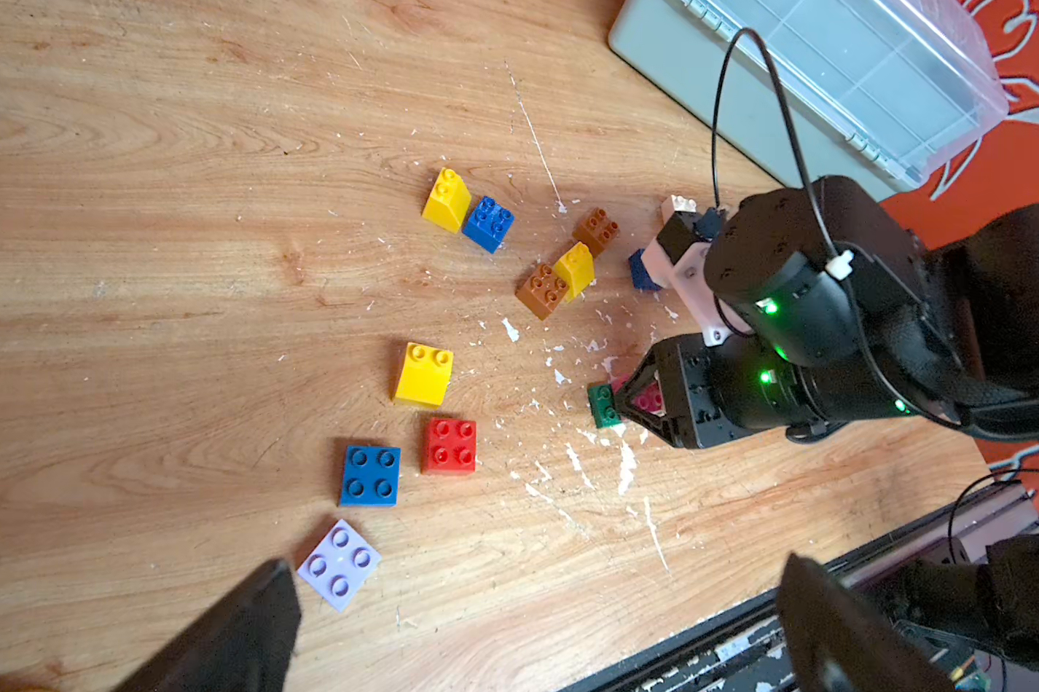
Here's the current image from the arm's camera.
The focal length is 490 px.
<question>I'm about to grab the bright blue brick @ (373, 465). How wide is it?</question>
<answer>3 cm.</answer>
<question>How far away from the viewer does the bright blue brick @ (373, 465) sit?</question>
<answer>30 cm.</answer>
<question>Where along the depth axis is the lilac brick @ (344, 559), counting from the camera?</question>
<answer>27 cm.</answer>
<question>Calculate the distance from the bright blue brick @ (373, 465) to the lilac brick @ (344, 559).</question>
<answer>5 cm.</answer>
